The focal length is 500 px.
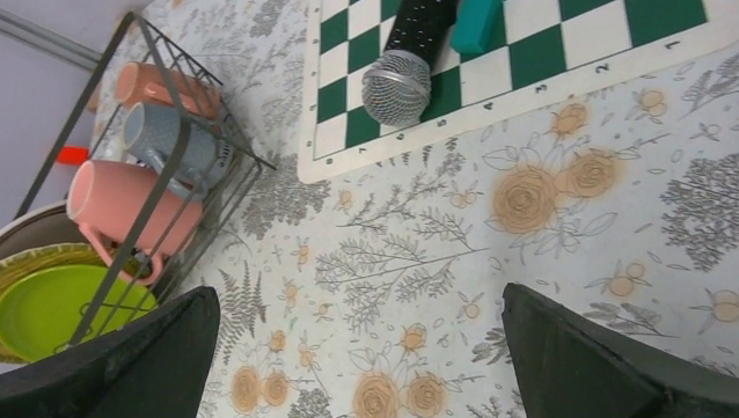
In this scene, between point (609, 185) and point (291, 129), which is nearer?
point (609, 185)

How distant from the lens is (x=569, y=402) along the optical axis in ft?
0.326

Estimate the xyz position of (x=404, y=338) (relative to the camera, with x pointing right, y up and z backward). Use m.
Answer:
(0.024, -0.090, -0.345)

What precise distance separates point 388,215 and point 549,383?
27.6 cm

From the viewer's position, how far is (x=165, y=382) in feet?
0.347

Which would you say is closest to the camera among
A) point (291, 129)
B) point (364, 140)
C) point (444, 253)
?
point (444, 253)

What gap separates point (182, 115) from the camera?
0.391 meters

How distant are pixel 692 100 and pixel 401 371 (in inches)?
9.33

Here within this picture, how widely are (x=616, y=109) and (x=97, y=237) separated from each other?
0.434 metres

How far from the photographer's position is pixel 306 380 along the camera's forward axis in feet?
1.287

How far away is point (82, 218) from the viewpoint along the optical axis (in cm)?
44.3

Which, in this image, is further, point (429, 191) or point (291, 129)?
point (291, 129)

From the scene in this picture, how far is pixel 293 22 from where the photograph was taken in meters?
0.534

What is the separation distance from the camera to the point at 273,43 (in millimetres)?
548

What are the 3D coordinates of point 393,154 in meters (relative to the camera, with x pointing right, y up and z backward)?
(0.018, 0.042, -0.394)

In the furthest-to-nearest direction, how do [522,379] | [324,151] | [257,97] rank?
[257,97]
[324,151]
[522,379]

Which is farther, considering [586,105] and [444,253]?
[444,253]

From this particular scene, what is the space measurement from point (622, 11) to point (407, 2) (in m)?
0.147

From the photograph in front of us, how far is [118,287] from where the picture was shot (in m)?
0.489

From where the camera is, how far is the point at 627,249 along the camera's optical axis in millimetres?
271

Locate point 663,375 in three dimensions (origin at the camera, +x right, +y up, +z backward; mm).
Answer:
(46, -26, -77)

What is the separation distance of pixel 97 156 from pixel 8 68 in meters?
0.229

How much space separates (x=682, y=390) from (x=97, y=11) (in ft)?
3.235
